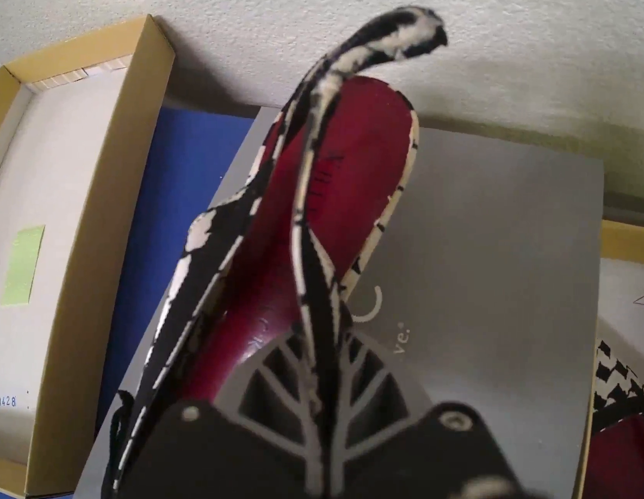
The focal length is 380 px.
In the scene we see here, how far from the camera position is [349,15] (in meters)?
0.202

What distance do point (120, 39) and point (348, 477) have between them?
0.955 feet

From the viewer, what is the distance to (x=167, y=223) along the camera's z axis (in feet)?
0.674

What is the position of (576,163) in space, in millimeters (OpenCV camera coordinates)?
(103, -34, 142)

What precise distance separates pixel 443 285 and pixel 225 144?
0.502 ft

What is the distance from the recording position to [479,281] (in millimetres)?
133

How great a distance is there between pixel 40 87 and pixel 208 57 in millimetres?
146

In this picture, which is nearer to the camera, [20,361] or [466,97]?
[20,361]

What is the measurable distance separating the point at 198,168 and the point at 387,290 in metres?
0.141

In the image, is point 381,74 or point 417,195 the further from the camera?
point 381,74

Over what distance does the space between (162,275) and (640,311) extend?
295 millimetres

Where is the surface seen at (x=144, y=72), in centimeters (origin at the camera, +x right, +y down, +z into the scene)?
(-10.8, -10.7, 21.4)

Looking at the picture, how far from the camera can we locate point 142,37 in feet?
0.691

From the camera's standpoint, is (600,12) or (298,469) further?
(600,12)

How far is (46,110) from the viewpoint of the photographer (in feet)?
0.853

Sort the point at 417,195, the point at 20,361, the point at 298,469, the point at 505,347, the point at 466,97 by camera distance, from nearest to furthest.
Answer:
the point at 298,469 → the point at 505,347 → the point at 417,195 → the point at 20,361 → the point at 466,97

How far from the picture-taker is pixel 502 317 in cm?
12.8

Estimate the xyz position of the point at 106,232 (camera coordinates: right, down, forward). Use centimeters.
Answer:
(-10.6, -0.8, 17.7)

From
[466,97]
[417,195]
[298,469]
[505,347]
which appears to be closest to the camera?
[298,469]

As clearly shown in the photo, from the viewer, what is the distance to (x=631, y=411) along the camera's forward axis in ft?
0.581

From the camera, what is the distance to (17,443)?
0.166 m

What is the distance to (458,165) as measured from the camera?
0.489ft

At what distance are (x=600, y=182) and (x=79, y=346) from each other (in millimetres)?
229
